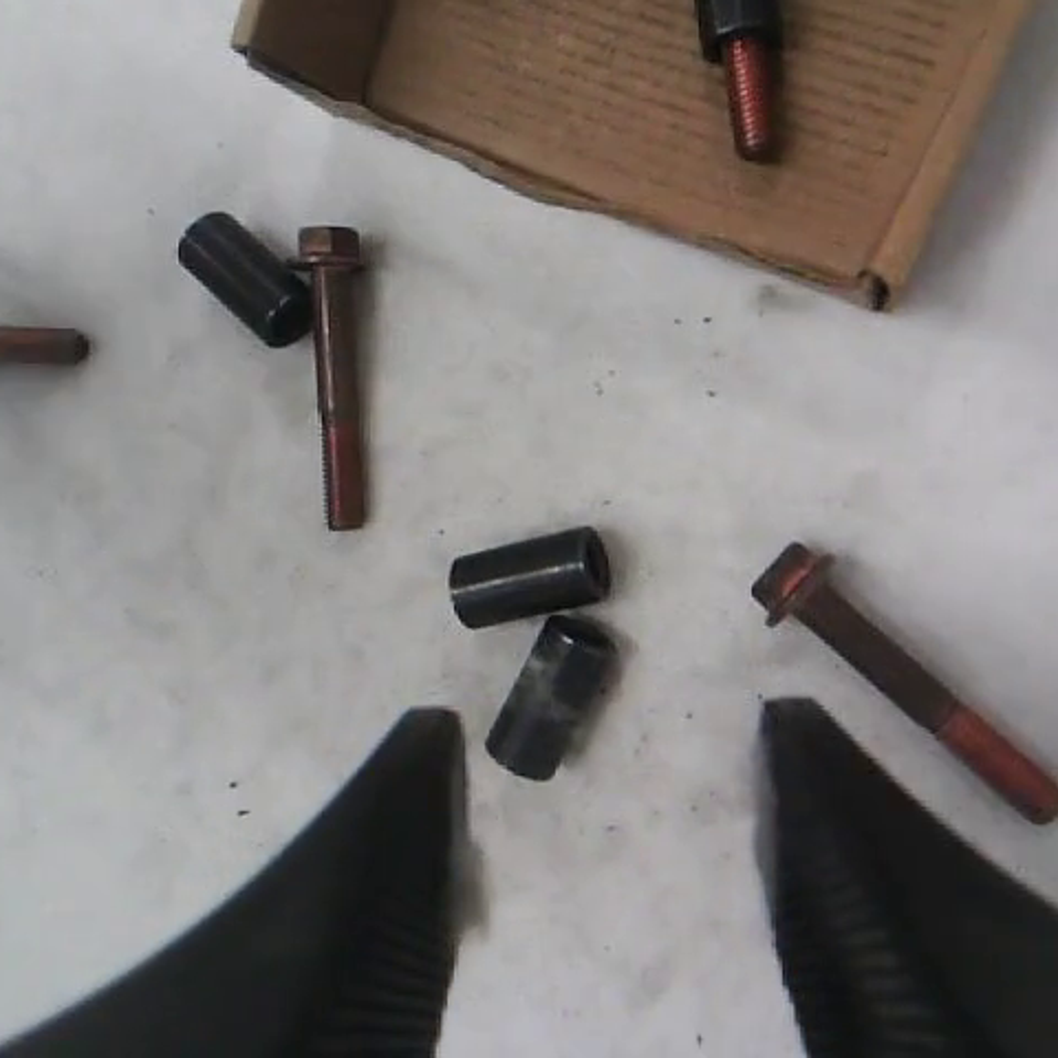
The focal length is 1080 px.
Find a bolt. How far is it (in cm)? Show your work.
Position in the image: (792, 589)
Edge pixels: (773, 565), (1031, 821)
Apparent size = sqrt((1031 - 773)**2 + (821 - 565)**2) = 363 px
Actual size ~ 7.3 cm
Depth = focal length * actual size / apparent size = 1080 * 7.3 / 363 = 21.7 cm
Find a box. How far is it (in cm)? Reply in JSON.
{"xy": [583, 104], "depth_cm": 25.6}
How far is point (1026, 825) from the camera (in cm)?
22.6
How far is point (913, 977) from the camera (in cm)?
6.9
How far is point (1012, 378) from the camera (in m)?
0.23
